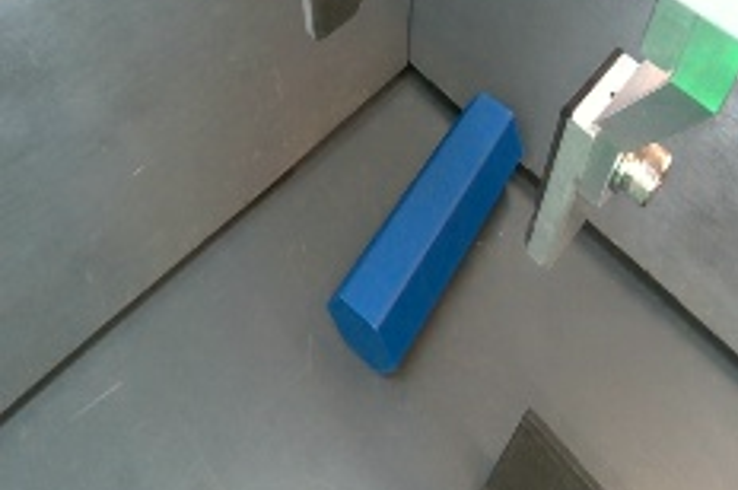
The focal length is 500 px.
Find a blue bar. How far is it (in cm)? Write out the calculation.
Location: (427, 233)
Endpoints: (395, 209), (465, 253)
Apparent span = sqrt((465 - 395)^2 + (253 - 209)^2) = 83 px
Actual span ≈ 4.8 cm
Depth = focal length * actual span / apparent span = 500 * 4.8 / 83 = 28.9 cm
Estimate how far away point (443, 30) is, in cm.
39.2
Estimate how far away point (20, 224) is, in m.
0.277
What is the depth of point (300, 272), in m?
0.328
